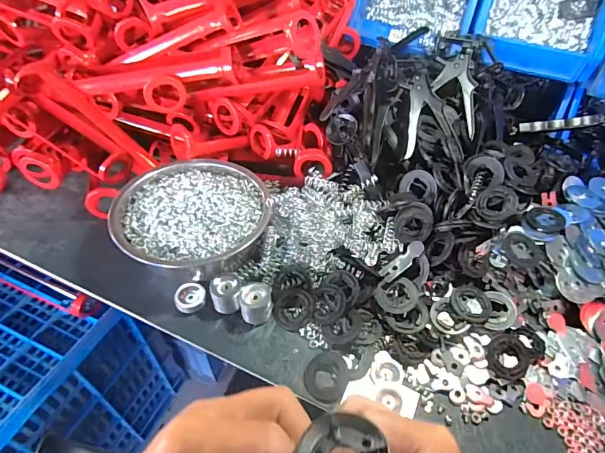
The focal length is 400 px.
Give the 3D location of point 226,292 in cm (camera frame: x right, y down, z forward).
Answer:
(-8.7, 7.7, 47.9)

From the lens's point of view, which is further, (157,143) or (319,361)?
(157,143)

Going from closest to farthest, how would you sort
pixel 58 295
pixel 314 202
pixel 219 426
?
1. pixel 219 426
2. pixel 314 202
3. pixel 58 295

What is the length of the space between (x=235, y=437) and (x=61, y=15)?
0.62m

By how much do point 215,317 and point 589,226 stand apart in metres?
0.49

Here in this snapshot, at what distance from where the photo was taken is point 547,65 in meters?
0.60

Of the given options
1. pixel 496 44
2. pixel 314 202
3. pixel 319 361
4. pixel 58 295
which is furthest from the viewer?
pixel 58 295

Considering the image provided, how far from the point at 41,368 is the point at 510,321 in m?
0.68

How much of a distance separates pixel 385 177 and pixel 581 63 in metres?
0.36

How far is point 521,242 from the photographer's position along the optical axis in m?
0.48

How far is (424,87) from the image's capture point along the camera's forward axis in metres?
0.56

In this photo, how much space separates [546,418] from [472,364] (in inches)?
3.54

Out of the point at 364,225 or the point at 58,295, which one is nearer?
the point at 364,225

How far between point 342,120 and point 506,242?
0.26m

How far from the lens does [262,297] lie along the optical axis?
46.6cm

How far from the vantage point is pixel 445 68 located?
0.58 metres

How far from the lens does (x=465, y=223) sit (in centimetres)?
47.0

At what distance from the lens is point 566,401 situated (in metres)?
0.41

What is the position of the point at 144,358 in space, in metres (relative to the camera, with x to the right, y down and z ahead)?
(-0.308, 0.260, 0.825)

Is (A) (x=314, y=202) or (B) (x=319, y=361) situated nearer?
(B) (x=319, y=361)

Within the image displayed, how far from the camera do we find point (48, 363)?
660 millimetres

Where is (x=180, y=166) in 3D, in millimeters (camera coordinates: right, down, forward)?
(-167, -84, 577)

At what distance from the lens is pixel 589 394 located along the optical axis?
42.1 cm
